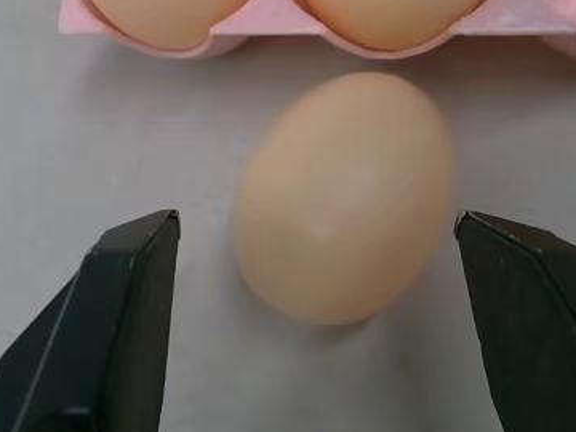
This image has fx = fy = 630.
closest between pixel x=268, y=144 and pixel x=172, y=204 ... pixel x=268, y=144
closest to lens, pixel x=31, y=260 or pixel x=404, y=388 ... pixel x=404, y=388
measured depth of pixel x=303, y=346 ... 4.7 inches
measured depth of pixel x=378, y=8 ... 4.4 inches
